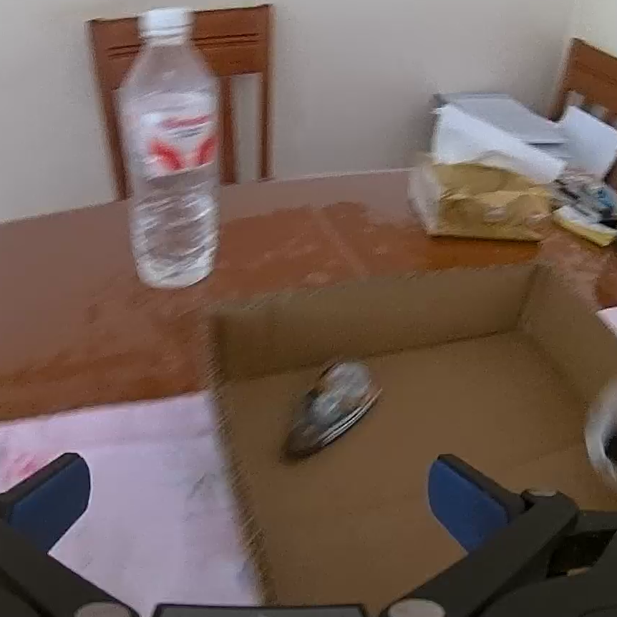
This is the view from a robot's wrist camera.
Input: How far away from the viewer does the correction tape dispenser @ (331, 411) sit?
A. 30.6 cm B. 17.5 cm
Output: A
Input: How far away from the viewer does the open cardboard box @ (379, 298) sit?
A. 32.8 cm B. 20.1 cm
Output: A
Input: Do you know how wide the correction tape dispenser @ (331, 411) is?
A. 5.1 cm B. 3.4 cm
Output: B
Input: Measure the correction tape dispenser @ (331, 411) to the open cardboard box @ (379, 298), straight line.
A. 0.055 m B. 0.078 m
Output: B
